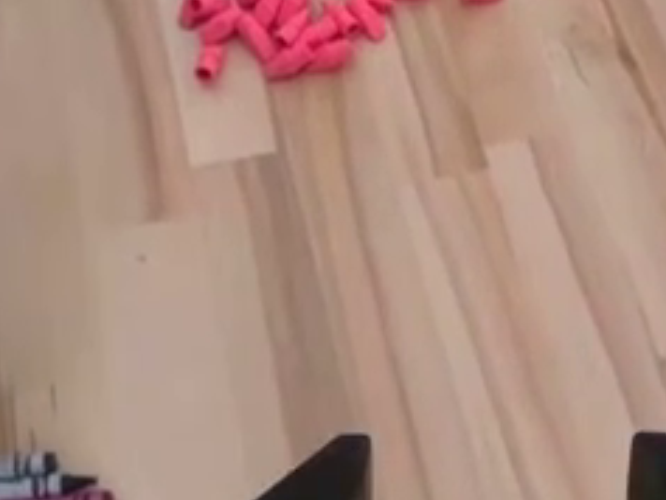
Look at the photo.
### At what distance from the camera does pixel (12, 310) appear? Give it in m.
0.406

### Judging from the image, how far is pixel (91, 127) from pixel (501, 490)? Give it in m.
0.253

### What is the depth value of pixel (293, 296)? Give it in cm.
40.6

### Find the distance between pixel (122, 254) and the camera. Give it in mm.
417

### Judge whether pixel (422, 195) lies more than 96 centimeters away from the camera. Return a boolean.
false

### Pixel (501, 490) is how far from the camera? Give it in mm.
365

